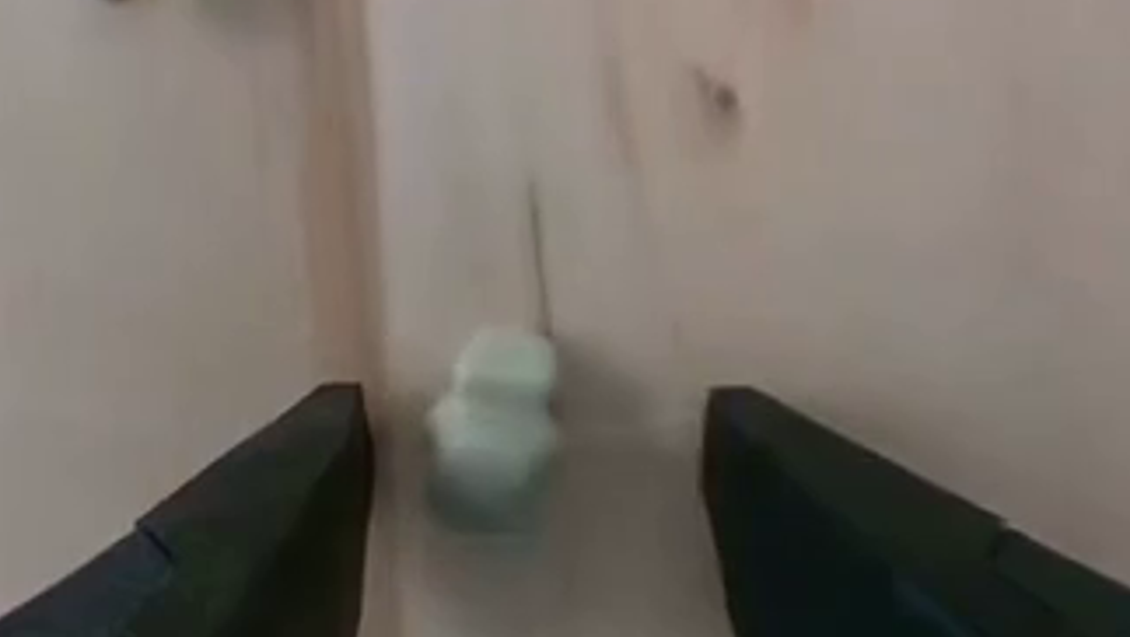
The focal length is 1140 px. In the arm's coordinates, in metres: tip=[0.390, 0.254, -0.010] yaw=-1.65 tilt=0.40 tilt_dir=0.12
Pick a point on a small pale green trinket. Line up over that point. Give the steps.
Small pale green trinket: at (491, 425)
Spot straight below the gripper: (556, 444)
Offset right in the image ≈ -0.006 m
Offset up in the image ≈ 0.002 m
Image right, in the arm's axes = (cos(yaw), sin(yaw)) = (cos(-1.65), sin(-1.65)) = (-0.079, -0.997)
Image up, in the arm's axes = (-sin(yaw), cos(yaw)) = (0.997, -0.079)
Move = offset right × image right + offset up × image up = -0.006 × (-0.079, -0.997) + 0.002 × (0.997, -0.079) = (0.002, 0.006) m
Goal = tip + move = (0.390, 0.254) + (0.002, 0.006) = (0.392, 0.260) m
Distance to move = √(0.002² + 0.006²) = 0.006 m
Lined up already (within 0.02 m)? 0.006 < 0.02, so yes
